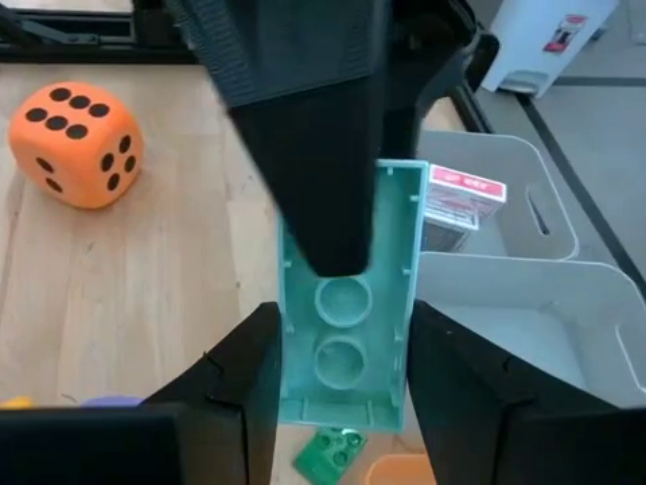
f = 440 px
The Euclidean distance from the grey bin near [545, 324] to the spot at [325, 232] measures 15.7in.
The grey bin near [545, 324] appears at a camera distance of 16.3in.
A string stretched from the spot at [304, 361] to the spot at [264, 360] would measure 1.2in.
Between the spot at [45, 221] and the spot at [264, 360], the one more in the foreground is the spot at [264, 360].
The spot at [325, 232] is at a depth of 3.3in.
